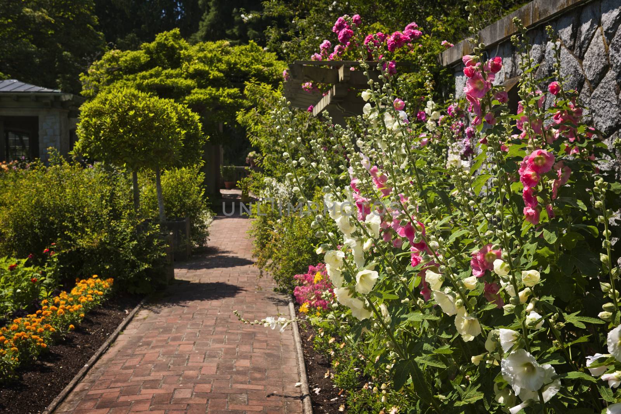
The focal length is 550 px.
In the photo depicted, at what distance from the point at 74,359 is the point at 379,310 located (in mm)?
3674

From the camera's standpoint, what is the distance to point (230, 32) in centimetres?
2720

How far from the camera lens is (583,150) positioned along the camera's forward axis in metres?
2.46

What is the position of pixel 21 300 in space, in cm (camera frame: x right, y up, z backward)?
(-296, -95, -562)

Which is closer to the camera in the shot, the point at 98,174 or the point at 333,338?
the point at 333,338

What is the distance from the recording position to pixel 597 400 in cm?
203

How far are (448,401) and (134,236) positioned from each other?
20.5ft

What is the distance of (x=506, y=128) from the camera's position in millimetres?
2330

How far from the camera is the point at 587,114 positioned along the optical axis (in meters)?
3.04

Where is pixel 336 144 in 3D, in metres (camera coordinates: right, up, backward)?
(0.13, 0.31, -2.76)

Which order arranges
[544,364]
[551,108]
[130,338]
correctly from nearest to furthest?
1. [544,364]
2. [551,108]
3. [130,338]

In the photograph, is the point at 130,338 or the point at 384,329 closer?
the point at 384,329

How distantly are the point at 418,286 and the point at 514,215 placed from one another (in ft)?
1.88

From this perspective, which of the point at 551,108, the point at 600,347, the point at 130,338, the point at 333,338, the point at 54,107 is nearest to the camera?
the point at 600,347

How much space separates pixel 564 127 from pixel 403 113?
836 mm

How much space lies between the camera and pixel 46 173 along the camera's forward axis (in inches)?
371

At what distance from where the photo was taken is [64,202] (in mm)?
7645

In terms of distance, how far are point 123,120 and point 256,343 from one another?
4.76 metres

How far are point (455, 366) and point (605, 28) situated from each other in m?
2.05

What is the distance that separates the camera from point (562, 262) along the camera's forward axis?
2004 mm

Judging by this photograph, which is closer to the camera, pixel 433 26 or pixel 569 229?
pixel 569 229

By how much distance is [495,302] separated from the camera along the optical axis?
1.94 metres

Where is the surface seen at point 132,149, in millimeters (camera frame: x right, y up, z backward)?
(-2814, 916, -8711)
